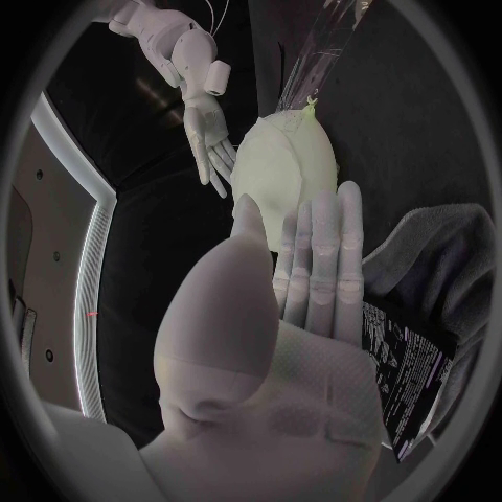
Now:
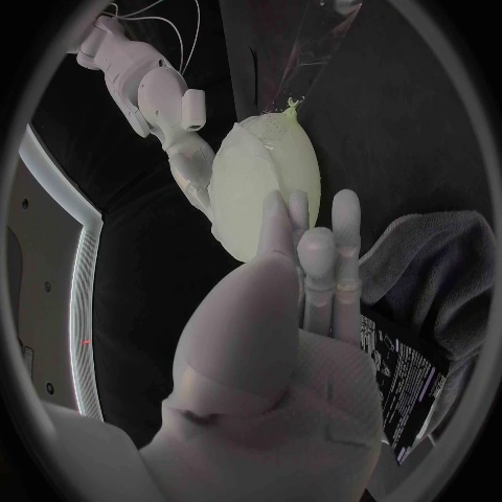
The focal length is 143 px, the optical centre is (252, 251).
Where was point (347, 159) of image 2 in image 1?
[367, 155]
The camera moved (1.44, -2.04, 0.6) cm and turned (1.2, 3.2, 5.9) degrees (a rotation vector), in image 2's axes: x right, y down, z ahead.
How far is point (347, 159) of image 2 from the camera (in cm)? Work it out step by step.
Same point in image 1: (367, 155)
Lens distortion: too large to triangulate
Depth ≈ 12.5 cm
